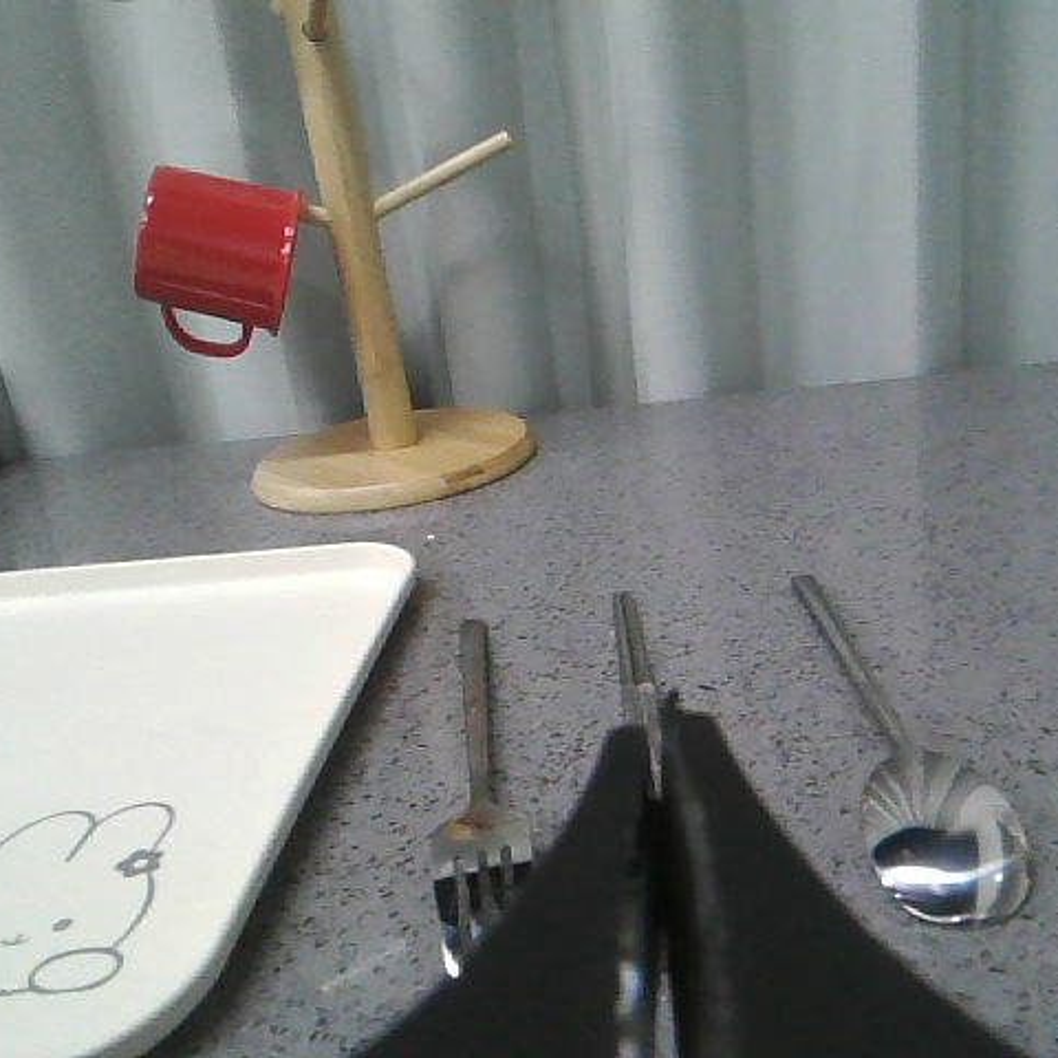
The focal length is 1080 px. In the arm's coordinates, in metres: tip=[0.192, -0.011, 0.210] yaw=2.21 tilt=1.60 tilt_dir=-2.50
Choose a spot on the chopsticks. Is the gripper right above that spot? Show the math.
Chopsticks: pixel (635, 671)
Going straight down, the gripper lands: below the image
Offset right in the image ≈ -0.019 m
Offset up in the image ≈ 0.217 m
Image right, in the arm's axes = (cos(yaw), sin(yaw)) = (cos(2.21), sin(2.21)) = (-0.597, 0.803)
Image up, in the arm's axes = (-sin(yaw), cos(yaw)) = (-0.803, -0.597)
Move = offset right * image right + offset up * image up = -0.019 * (-0.597, 0.803) + 0.217 * (-0.803, -0.597) = (-0.163, -0.145) m
New position = tip + move = (0.192, -0.011) + (-0.163, -0.145) = (0.029, -0.156) m
Length of the move = sqrt((-0.163)^2 + (-0.145)^2) = 0.218 m
Lined up (within 0.02 m)? 0.218 >= 0.02, so no
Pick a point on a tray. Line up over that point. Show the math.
Tray: pixel (146, 728)
Going straight down, the gripper lands: below the image
Offset right in the image ≈ -0.176 m
Offset up in the image ≈ 0.206 m
Image right, in the arm's axes = (cos(yaw), sin(yaw)) = (cos(2.21), sin(2.21)) = (-0.597, 0.803)
Image up, in the arm's axes = (-sin(yaw), cos(yaw)) = (-0.803, -0.597)
Move = offset right * image right + offset up * image up = -0.176 * (-0.597, 0.803) + 0.206 * (-0.803, -0.597) = (-0.060, -0.264) m
New position = tip + move = (0.192, -0.011) + (-0.060, -0.264) = (0.132, -0.275) m
Length of the move = sqrt((-0.060)^2 + (-0.264)^2) = 0.271 m
Lined up to begin with (within 0.02 m)? 0.271 >= 0.02, so no
